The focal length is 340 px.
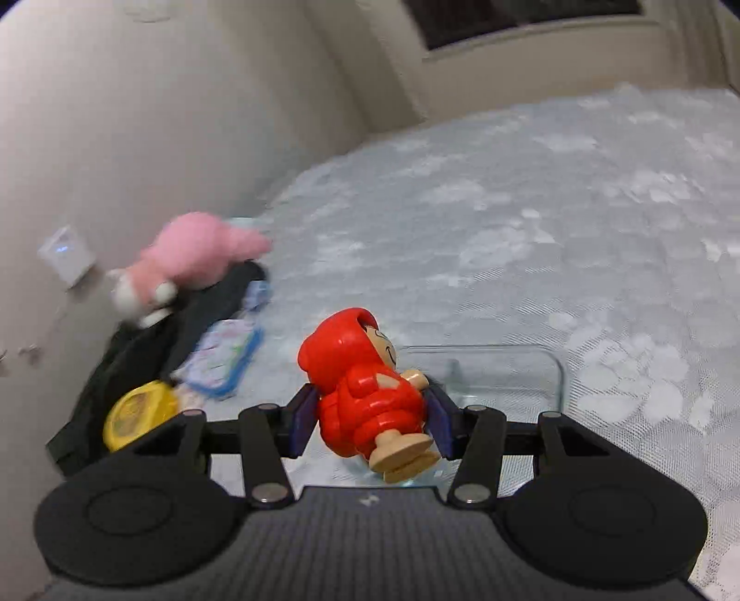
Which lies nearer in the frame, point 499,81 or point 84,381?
point 84,381

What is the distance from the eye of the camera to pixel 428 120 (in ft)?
6.027

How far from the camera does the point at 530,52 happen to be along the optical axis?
133.0 centimetres

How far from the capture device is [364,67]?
1694mm

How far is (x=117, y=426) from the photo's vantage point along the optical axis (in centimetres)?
47.7

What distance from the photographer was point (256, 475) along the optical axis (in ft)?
0.205

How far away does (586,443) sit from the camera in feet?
0.228

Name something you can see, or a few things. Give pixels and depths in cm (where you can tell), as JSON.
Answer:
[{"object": "dark window", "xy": [523, 18]}, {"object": "beige wall", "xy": [115, 115], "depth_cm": 80.3}, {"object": "white socket", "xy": [67, 254]}]

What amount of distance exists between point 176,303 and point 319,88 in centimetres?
154.0

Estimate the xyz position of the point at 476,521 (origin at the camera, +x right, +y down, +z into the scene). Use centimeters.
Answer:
(1.8, 3.6, 4.9)

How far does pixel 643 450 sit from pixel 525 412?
12.3cm

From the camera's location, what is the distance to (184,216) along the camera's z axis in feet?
2.815

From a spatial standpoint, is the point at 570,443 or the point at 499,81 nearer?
the point at 570,443

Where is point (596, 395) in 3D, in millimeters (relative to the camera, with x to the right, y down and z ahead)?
(209, 77, 262)

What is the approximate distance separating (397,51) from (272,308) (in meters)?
1.860

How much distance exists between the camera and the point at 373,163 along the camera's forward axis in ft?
3.488

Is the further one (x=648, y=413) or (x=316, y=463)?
(x=316, y=463)

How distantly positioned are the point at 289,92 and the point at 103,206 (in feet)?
3.632
